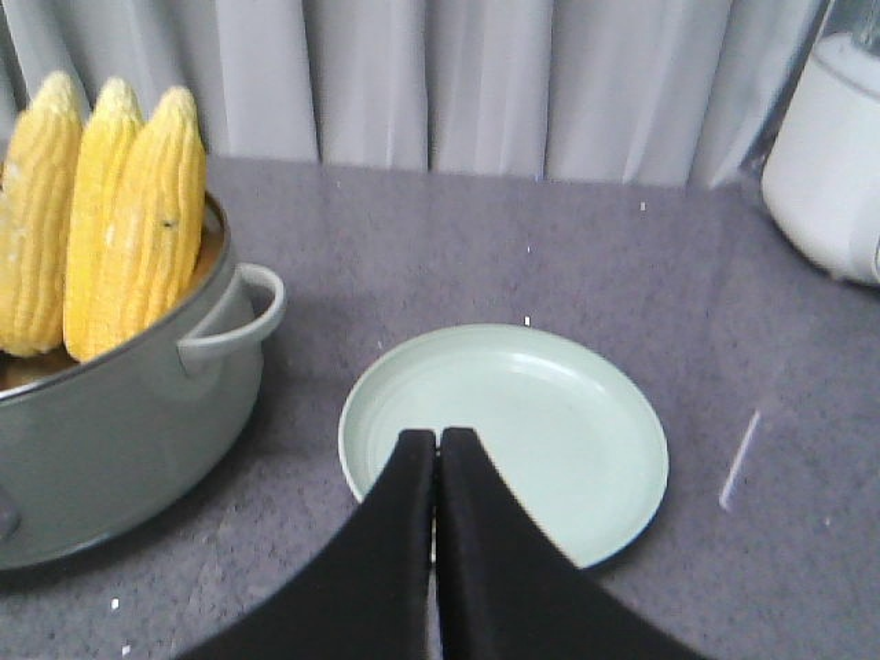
the move, not forward, that aims the claw at the corn seen at (x=44, y=145) (centimeters)?
left: 23.1, up: 1.4
How far does the hand have to reach forward to get level with the plate (centimeters)? Leave out the unit.
27.5
How much left-right adjustment before the fingers are lined up with the plate (centimeters)?
right: 8.8
